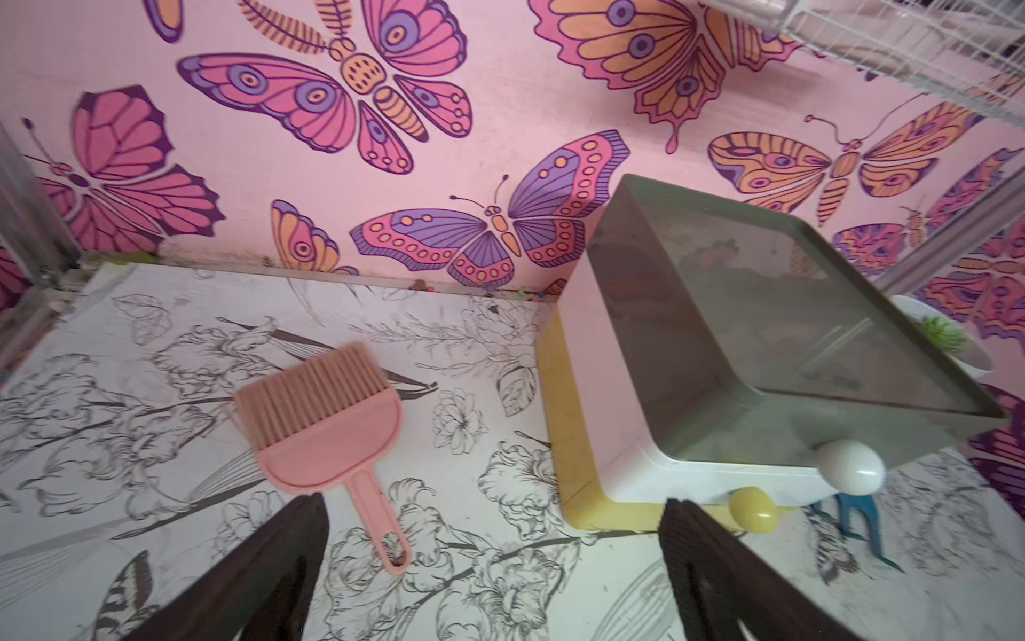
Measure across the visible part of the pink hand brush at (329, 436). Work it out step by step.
Real span ≈ 16.7 cm
Opposite edges: (301, 365), (374, 547)
Span in the image = √((374 - 301)² + (547 - 365)²) = 196 px
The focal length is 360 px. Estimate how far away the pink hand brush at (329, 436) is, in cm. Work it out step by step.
Distance from the camera = focal length × real span / span in the image = 360 × 16.7 / 196 = 30.7 cm
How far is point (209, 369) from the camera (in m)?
0.327
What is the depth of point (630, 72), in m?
0.344
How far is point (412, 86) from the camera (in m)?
0.333
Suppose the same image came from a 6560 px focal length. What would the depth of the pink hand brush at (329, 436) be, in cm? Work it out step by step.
Distance from the camera = focal length × real span / span in the image = 6560 × 16.7 / 196 = 558.9 cm
